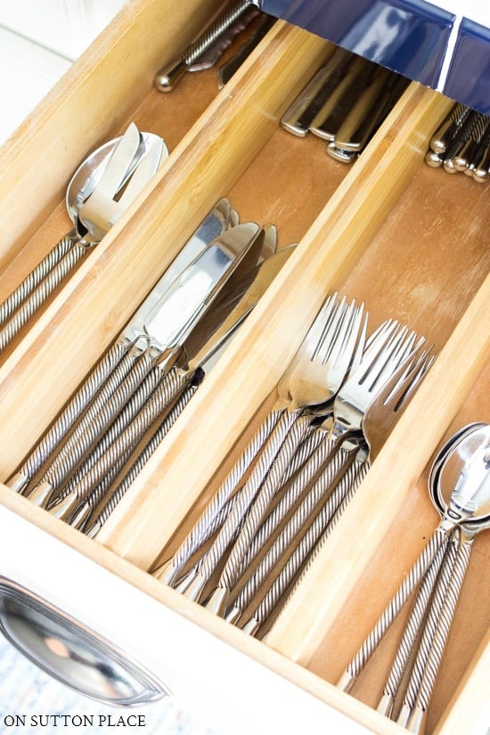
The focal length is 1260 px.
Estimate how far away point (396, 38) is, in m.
0.69
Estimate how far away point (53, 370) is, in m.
0.73
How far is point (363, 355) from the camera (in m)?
0.77
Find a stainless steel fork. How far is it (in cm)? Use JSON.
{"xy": [265, 438], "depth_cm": 75.5}
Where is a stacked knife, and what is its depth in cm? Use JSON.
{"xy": [151, 371], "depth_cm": 76.6}
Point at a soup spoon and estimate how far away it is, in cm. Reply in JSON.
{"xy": [422, 589], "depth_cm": 72.3}
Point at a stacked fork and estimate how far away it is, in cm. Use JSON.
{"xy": [299, 466], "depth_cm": 74.9}
